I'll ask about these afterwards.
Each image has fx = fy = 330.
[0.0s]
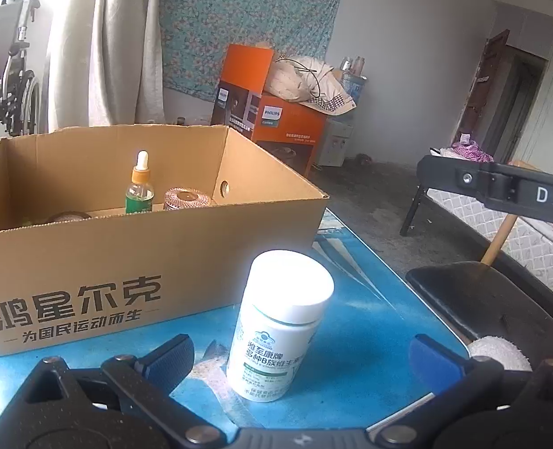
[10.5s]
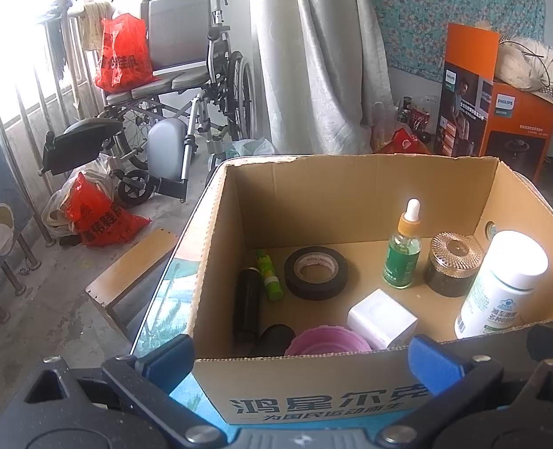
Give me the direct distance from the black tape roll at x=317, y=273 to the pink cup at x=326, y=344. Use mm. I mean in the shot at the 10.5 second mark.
~95 mm
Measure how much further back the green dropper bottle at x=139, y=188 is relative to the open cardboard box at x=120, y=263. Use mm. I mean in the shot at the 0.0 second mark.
~134 mm
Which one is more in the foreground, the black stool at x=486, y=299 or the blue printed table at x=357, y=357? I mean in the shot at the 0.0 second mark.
the blue printed table
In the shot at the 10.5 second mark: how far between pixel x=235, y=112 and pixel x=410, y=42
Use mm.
~1123 mm
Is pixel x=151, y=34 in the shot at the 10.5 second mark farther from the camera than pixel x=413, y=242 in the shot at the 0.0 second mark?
no
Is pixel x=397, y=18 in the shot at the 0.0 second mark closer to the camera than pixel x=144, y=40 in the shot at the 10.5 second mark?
no
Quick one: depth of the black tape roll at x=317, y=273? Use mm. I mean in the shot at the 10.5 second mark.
~353 mm
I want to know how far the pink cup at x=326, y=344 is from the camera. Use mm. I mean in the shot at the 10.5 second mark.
~273 mm
